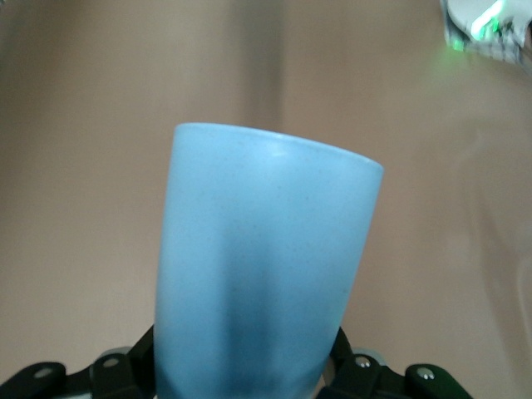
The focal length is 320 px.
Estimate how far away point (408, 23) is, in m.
0.778
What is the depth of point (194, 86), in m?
0.605
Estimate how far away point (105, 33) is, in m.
0.600
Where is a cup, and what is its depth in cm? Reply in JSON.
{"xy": [266, 266], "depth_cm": 8.4}
